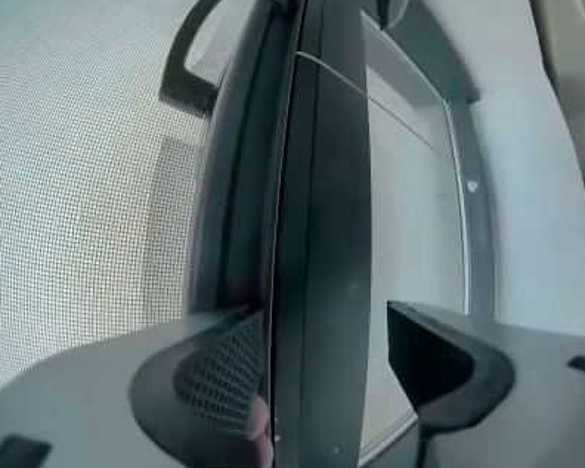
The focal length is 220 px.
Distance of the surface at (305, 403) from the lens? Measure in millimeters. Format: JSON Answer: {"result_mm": 121}
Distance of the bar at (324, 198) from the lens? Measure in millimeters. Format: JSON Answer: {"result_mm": 139}
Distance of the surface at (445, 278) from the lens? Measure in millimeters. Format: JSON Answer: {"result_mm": 467}
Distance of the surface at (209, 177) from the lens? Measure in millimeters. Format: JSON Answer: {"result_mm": 118}
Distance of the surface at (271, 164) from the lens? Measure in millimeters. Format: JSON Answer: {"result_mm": 121}
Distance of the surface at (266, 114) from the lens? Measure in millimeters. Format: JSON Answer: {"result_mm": 123}
